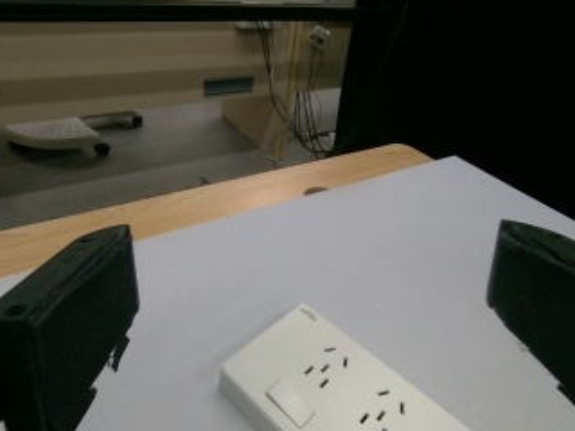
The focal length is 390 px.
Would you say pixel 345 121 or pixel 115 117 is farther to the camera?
pixel 115 117

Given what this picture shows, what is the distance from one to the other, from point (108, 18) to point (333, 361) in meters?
0.942

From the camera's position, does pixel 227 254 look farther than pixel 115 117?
No

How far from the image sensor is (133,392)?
0.255 metres

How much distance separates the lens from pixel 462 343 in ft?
1.064

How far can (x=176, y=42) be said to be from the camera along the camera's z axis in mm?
1320

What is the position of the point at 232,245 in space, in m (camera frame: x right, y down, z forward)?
(-0.055, 0.030, 0.387)

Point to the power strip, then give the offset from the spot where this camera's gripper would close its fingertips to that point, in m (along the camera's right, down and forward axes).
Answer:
(340,385), offset (0.029, 0.102, 0.139)

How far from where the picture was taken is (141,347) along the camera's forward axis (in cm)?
28.3

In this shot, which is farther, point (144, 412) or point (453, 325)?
point (453, 325)

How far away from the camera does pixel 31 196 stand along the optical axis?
1431 millimetres

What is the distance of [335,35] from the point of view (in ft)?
5.355

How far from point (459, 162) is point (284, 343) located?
0.461 meters

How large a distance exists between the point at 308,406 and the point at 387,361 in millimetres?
90

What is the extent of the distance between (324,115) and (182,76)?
75.0 centimetres

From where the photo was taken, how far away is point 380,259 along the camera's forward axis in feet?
1.310

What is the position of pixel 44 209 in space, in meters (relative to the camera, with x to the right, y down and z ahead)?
(-0.886, -0.023, 1.377)

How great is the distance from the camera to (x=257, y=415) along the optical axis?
23.8 cm
